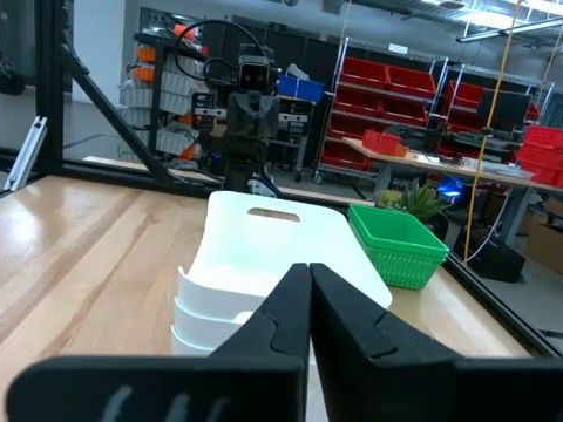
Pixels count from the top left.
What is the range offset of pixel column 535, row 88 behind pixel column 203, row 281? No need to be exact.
Approx. 4.1 m.

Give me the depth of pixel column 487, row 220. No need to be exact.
Approx. 3.5 m.

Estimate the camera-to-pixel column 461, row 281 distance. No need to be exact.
Approx. 0.6 m.

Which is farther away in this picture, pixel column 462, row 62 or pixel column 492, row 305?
Pixel column 462, row 62.

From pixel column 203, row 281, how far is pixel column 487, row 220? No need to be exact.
Approx. 3.7 m.

